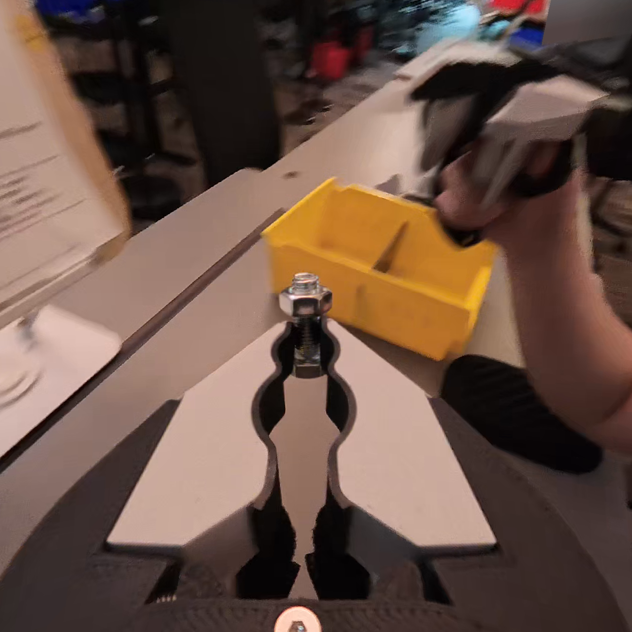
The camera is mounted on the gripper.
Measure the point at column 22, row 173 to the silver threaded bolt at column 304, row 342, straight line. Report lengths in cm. 34.1
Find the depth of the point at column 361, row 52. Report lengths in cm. 495.8
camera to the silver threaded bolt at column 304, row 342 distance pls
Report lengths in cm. 13.8
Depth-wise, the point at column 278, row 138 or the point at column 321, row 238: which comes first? point at column 321, row 238
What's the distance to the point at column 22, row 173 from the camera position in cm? 34.1
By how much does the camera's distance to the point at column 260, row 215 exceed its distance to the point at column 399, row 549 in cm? 71.4
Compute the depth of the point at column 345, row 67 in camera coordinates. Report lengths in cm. 449.7
